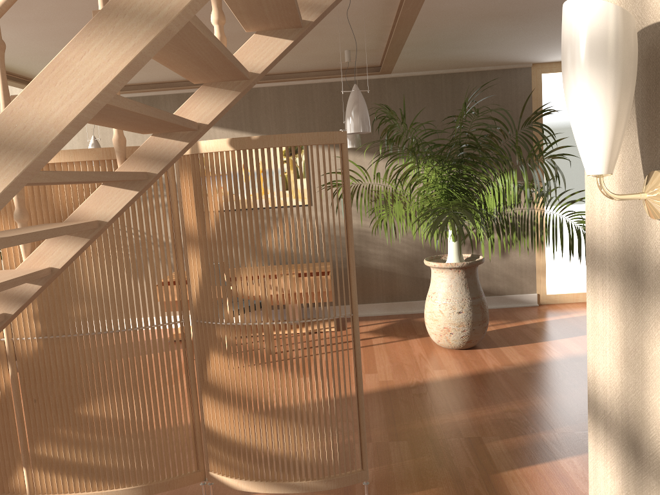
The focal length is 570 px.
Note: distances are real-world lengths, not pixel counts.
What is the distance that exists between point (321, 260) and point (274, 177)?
3.19 ft

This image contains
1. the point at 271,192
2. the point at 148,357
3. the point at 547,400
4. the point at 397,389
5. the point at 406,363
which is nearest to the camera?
the point at 271,192

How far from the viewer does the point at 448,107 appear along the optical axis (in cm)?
563

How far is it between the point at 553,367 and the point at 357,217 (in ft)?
8.06

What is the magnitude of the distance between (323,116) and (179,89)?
1.44m

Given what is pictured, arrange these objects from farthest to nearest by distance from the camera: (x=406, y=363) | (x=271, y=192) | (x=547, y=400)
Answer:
1. (x=406, y=363)
2. (x=547, y=400)
3. (x=271, y=192)

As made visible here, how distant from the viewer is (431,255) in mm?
5822

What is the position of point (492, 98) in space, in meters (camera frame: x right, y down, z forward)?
(1.60, -1.46, 5.61)

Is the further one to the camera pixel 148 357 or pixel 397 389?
pixel 397 389

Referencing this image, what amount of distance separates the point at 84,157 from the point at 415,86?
3940 mm

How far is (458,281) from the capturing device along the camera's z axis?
4463mm

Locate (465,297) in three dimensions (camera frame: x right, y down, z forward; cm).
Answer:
(105, 39, 445)

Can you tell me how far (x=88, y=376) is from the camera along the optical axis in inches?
97.0

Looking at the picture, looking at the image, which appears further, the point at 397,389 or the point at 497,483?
the point at 397,389

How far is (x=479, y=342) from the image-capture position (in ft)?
15.6

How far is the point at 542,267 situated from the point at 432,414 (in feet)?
9.67

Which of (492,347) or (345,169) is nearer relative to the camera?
(345,169)

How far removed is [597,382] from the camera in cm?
122

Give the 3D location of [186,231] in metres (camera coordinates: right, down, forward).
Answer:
(-0.63, -0.07, 2.50)

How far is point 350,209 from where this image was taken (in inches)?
94.9

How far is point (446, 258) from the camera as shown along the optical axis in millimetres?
4825

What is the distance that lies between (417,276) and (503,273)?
0.87m

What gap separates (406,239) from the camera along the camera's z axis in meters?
5.81
